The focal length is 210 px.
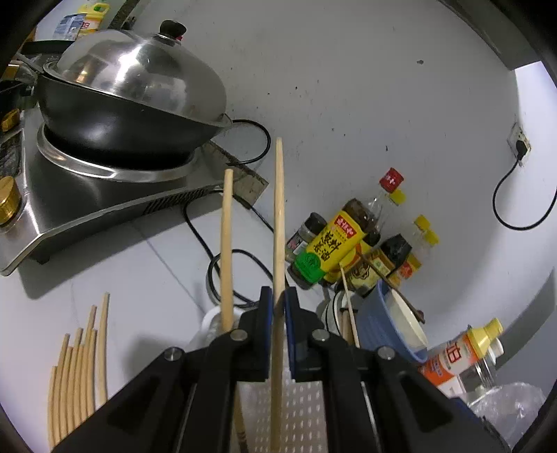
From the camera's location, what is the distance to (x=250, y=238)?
16.06 inches

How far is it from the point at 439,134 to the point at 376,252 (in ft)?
0.99

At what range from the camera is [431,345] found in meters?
0.48

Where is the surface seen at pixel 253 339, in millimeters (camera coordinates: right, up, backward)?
(-9, -41, -79)

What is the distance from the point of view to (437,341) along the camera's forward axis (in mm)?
466

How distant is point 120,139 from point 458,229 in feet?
2.04

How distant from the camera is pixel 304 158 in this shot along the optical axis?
43.0cm

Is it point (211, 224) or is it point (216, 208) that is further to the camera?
point (216, 208)

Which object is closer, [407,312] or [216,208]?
[407,312]

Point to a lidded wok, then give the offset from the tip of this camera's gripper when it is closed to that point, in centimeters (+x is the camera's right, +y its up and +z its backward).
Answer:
(132, 87), offset (-13.4, 17.6, 0.2)

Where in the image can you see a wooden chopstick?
(278,216)

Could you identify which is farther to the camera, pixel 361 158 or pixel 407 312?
pixel 361 158

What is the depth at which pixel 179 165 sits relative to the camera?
25.7cm

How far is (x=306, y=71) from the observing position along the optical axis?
0.35m

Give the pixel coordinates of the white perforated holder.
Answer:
(303, 411)

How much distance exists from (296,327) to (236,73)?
0.54 meters

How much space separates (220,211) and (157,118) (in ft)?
0.89

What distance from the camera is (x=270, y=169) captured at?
1.509 feet

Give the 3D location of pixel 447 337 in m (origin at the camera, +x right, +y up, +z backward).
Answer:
(0.540, -0.314, -0.453)

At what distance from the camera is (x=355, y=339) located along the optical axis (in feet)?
0.87
